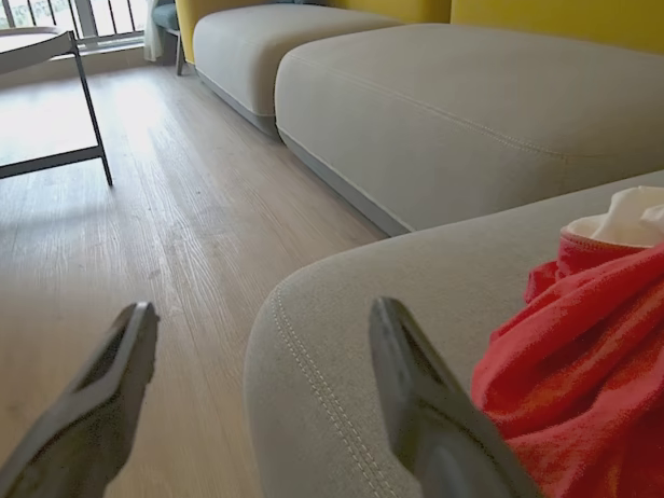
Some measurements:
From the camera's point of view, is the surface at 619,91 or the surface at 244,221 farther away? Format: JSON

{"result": "surface at 244,221"}

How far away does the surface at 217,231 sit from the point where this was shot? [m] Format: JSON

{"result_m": 1.263}

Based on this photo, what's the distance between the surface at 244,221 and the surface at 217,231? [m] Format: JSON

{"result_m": 0.073}

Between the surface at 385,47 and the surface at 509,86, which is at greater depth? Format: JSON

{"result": "surface at 385,47"}

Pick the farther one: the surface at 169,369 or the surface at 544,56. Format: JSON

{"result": "surface at 544,56"}

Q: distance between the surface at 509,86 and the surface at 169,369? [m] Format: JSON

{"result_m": 0.708}

